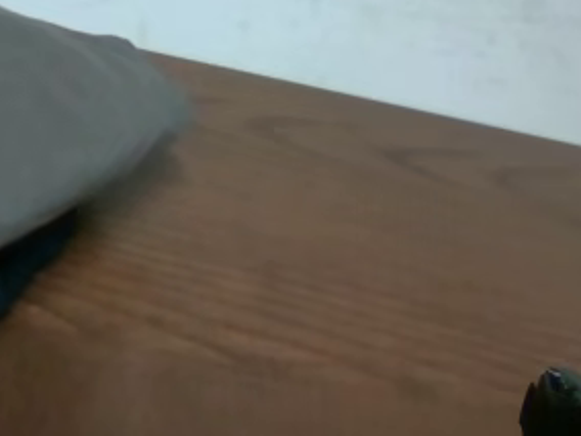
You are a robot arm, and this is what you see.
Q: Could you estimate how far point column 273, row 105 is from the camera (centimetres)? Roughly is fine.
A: 56 cm
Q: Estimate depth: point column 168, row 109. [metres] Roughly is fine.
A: 0.35 m
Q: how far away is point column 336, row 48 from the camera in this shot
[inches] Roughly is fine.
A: 23 in
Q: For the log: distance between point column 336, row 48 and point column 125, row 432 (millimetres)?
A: 410 mm
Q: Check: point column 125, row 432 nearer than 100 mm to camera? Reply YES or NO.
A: NO
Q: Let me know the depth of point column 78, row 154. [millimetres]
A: 277 mm
